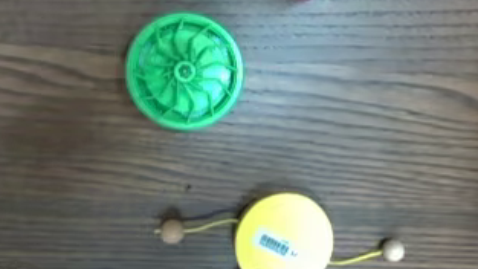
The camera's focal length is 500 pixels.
width (the green disc) (cm): 5
the yellow rattle drum range from camera (cm): 25
distance camera to the green disc (cm): 22
